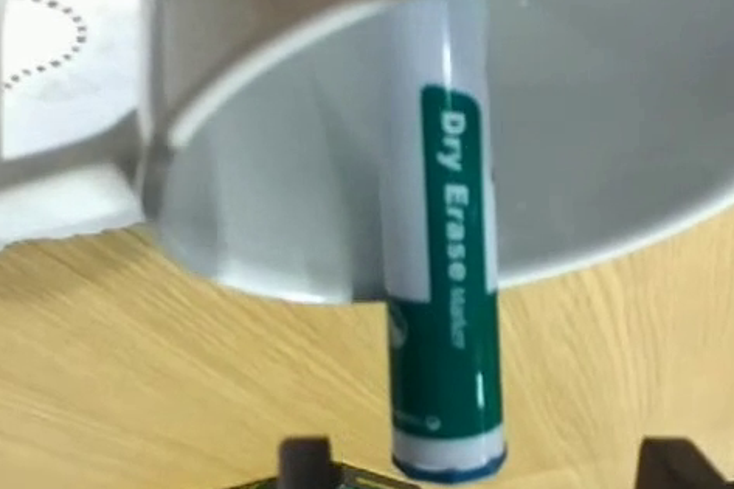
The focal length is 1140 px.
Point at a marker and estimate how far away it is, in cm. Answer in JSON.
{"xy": [449, 446], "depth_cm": 18.1}
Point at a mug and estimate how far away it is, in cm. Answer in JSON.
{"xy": [677, 3], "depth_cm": 15.7}
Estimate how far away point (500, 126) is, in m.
0.185
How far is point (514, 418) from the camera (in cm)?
68.5
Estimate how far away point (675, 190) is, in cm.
17.3
